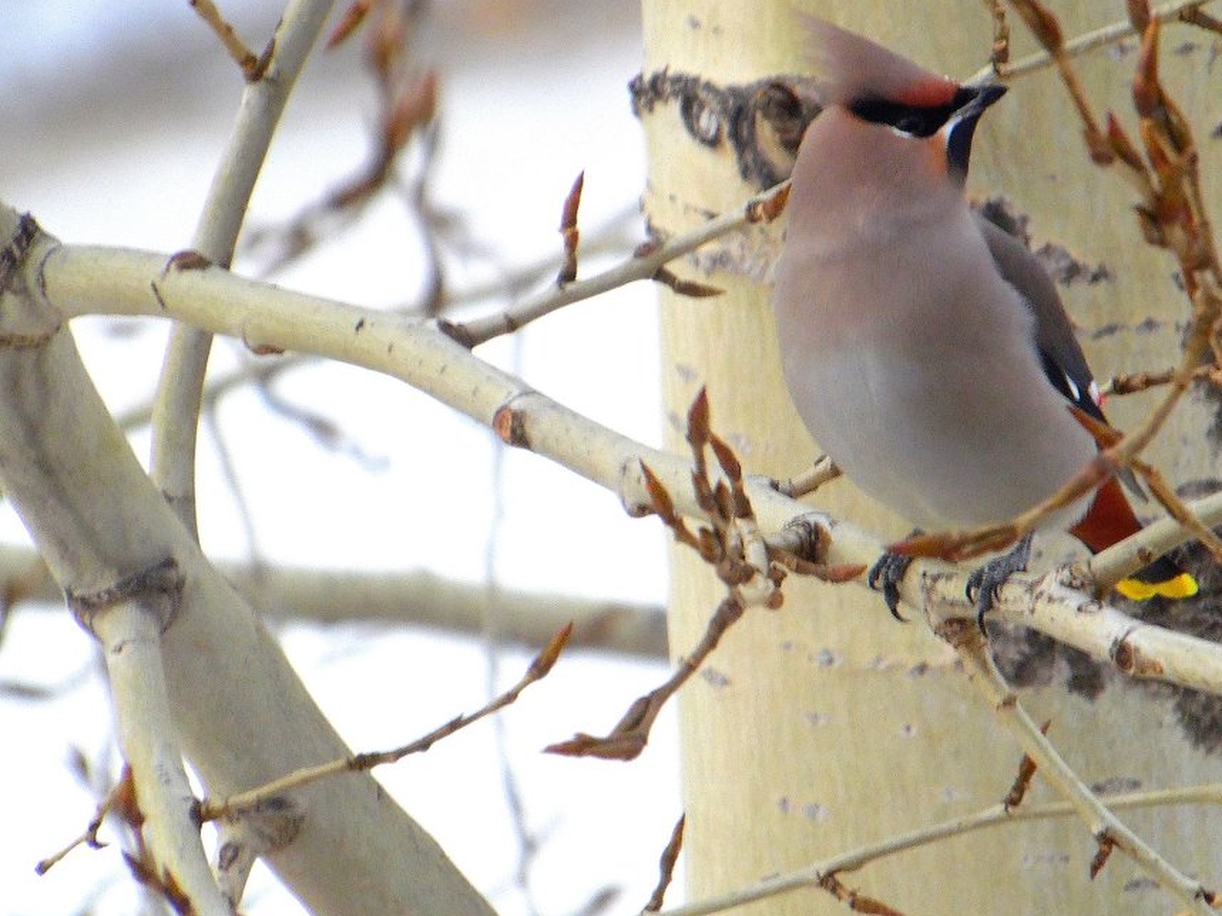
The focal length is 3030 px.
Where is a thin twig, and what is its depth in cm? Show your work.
Position in the image: (395, 752)
Opposite edges: (202, 819), (567, 640)
Apparent span = √((567 − 202)² + (819 − 640)²) = 407 px
Actual span ≈ 9.5 cm
Depth = focal length × actual span ÷ apparent span = 3030 × 9.5 ÷ 407 = 70.7 cm
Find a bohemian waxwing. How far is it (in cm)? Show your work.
Position in the image: (929, 315)
Opposite edges: (805, 19), (1124, 594)
Apparent span = √((1124 − 805)² + (594 − 19)²) = 658 px
Actual span ≈ 17.9 cm
Depth = focal length × actual span ÷ apparent span = 3030 × 17.9 ÷ 658 = 82.4 cm
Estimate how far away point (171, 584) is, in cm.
75.8
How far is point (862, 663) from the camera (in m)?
0.791
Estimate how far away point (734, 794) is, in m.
0.814
